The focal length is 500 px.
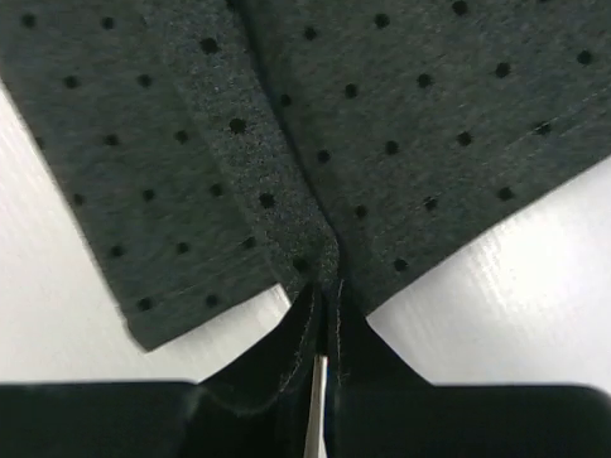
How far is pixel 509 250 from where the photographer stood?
0.169 metres

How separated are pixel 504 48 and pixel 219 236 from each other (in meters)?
0.105

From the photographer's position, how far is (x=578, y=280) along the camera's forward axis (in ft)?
0.549

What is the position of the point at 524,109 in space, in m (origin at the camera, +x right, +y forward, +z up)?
(0.066, 0.144, 0.036)

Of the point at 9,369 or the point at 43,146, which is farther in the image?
the point at 9,369

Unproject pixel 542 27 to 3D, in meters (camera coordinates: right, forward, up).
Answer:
(0.069, 0.140, 0.059)

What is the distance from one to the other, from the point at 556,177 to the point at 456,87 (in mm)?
41

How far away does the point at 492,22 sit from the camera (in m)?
0.142

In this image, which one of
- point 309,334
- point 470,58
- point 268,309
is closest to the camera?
point 309,334

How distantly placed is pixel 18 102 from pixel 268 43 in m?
0.082

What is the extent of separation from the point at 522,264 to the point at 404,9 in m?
0.094

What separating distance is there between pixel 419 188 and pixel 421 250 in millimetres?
19

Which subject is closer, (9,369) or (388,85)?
(388,85)

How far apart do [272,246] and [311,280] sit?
0.016m

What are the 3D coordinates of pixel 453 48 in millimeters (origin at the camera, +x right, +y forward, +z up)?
(44, 145, 54)

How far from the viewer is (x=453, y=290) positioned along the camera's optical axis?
0.175 metres

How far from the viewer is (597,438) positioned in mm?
30

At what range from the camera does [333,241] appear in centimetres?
15.6

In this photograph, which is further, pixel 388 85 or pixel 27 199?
pixel 27 199

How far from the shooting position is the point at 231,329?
19.1cm

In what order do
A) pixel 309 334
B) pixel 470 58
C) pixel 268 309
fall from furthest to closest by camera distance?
pixel 268 309
pixel 470 58
pixel 309 334

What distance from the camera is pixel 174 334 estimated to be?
0.170m

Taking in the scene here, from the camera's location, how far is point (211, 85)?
0.503 ft
